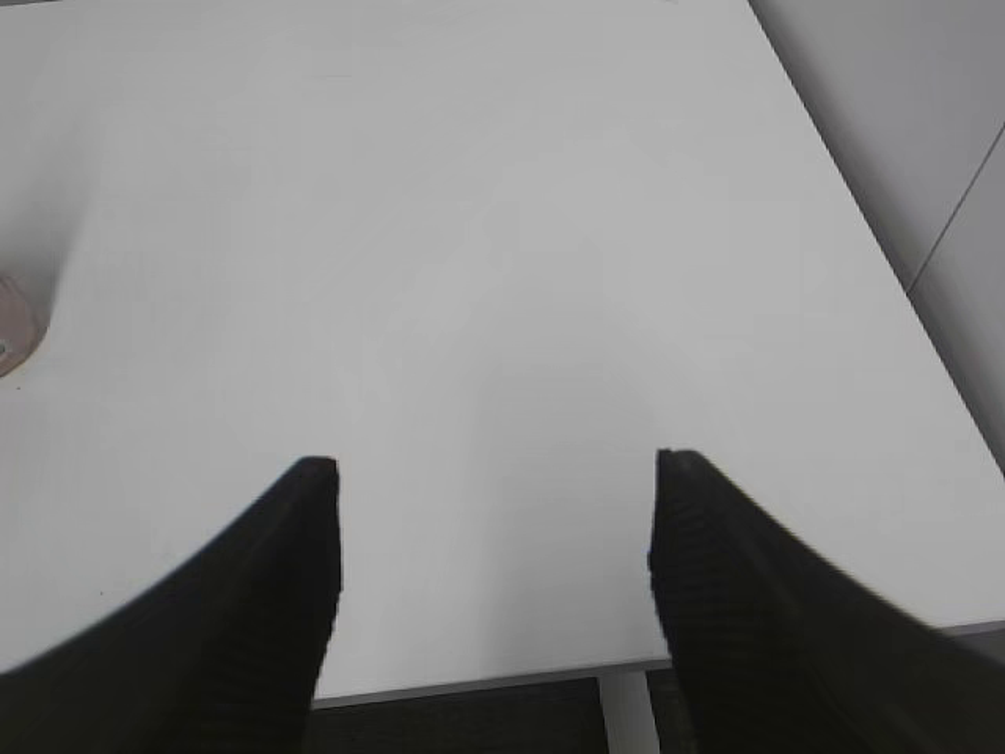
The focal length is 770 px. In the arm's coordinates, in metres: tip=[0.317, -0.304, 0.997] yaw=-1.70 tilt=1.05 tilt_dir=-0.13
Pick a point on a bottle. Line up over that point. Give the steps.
Bottle: at (13, 330)
Spot straight below the gripper: (493, 748)
Offset right in the image ≈ -0.245 m
Offset up in the image ≈ 0.195 m
Image right, in the arm's axes = (cos(yaw), sin(yaw)) = (cos(-1.70), sin(-1.70)) = (-0.129, -0.992)
Image up, in the arm's axes = (-sin(yaw), cos(yaw)) = (0.992, -0.129)
Move = offset right × image right + offset up × image up = -0.245 × (-0.129, -0.992) + 0.195 × (0.992, -0.129) = (0.225, 0.218) m
New position = tip + move = (0.317, -0.304) + (0.225, 0.218) = (0.542, -0.086) m
Length of the move = √(0.225² + 0.218²) = 0.313 m
Lined up to begin with (within 0.02 m)? 0.313 ≥ 0.02, so no
